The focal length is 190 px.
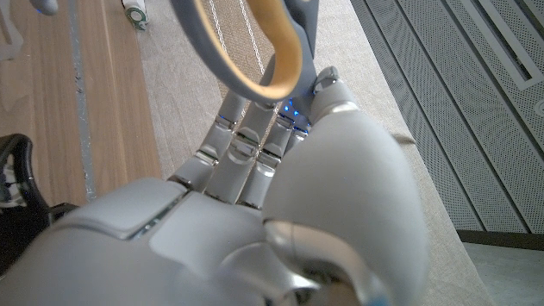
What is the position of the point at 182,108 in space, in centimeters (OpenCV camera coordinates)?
(-29.1, -13.4, 63.2)

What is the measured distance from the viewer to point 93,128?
0.342 m

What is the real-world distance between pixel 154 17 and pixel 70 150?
2.098ft

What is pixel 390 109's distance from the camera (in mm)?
689

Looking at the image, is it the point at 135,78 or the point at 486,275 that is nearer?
the point at 135,78

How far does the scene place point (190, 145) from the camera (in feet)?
1.969

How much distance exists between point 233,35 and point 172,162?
18.39 inches

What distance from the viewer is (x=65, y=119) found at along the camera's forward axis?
0.288 metres

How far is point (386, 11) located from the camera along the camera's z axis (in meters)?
1.405

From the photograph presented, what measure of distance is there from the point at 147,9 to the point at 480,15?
1509mm

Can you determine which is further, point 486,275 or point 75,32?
point 486,275

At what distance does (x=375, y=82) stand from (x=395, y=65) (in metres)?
0.925

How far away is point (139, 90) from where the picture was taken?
22.74 inches

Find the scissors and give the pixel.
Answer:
(272,49)

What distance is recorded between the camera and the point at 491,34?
36.35 inches

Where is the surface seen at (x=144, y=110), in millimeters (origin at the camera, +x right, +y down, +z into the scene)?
(-376, -114, 576)

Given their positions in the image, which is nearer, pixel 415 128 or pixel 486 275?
pixel 486 275

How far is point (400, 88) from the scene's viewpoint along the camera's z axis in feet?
4.524
